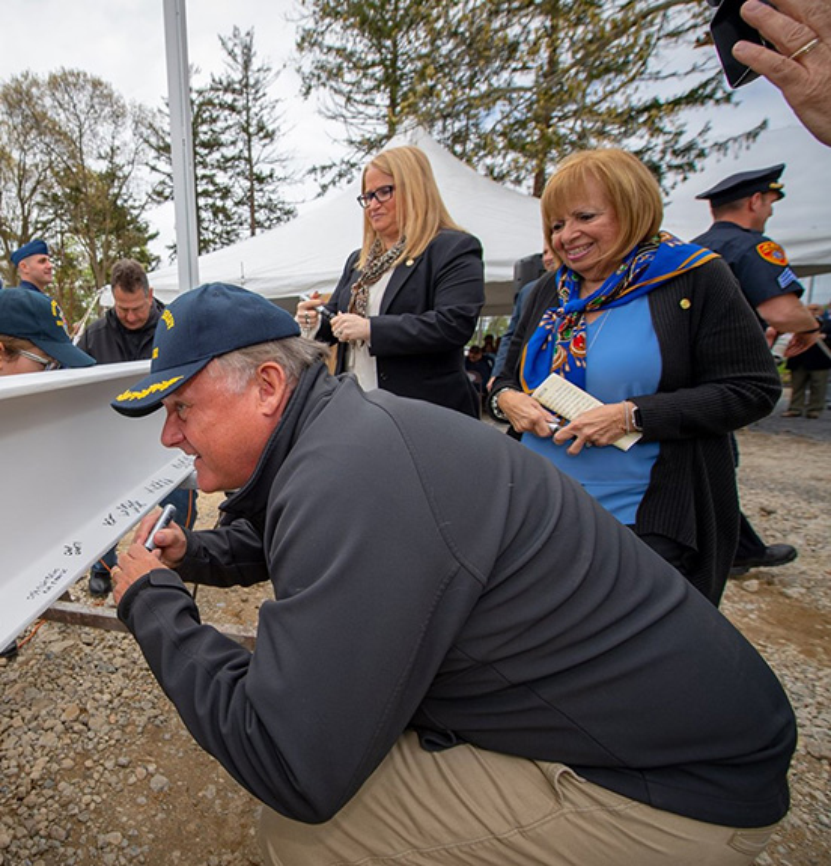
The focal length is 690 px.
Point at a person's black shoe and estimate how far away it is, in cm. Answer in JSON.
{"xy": [765, 559], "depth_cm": 285.8}
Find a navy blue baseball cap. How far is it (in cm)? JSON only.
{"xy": [202, 339], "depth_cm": 115.3}
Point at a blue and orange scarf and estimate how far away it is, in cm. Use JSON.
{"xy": [613, 292], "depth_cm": 156.5}
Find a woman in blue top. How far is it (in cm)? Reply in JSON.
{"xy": [640, 366], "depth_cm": 153.0}
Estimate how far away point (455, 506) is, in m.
0.974
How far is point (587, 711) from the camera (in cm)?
102.7
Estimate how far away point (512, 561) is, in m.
1.001
